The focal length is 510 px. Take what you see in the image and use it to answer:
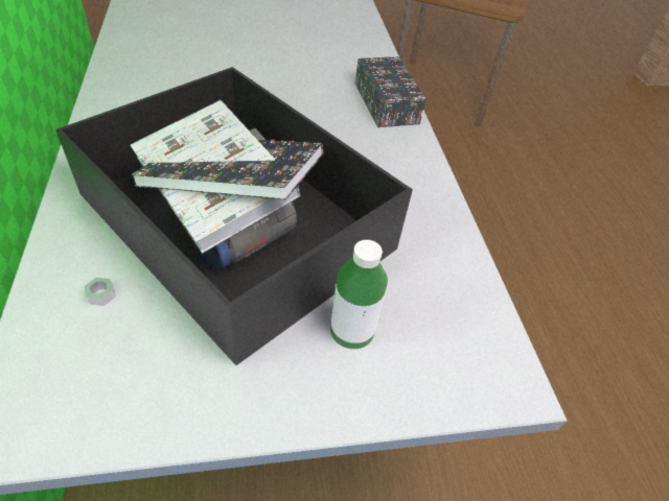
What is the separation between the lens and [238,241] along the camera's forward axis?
67.0 cm

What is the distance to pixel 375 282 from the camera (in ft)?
1.855

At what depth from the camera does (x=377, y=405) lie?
1.968 feet

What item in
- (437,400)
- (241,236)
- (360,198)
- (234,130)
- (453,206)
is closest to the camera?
(437,400)

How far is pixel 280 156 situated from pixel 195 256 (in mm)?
188

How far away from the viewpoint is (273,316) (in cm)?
61.2

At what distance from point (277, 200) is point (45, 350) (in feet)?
1.092

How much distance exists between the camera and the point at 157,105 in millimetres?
793

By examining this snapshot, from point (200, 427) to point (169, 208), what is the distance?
35.9 cm

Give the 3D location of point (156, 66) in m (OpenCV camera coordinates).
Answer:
(-0.374, -0.387, 1.068)

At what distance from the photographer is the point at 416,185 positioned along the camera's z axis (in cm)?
87.8

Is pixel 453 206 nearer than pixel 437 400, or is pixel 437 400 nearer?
pixel 437 400

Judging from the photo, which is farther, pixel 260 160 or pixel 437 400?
pixel 260 160

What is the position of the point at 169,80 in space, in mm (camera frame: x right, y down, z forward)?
(-334, -345, 1035)

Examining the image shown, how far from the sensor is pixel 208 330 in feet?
2.071

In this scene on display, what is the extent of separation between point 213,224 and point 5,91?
0.562m

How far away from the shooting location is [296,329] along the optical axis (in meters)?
0.661
